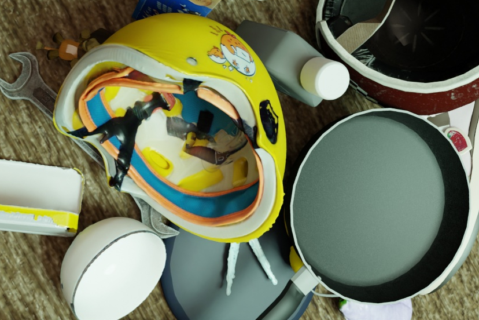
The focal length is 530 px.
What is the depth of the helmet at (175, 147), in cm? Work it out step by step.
Edge pixels: (55, 125), (285, 125)
True span ≈ 23.1 cm
Span in pixels = 285 - 55 = 230 px
Distance from the camera = focal length * true span / span in pixels = 530 * 23.1 / 230 = 53.2 cm
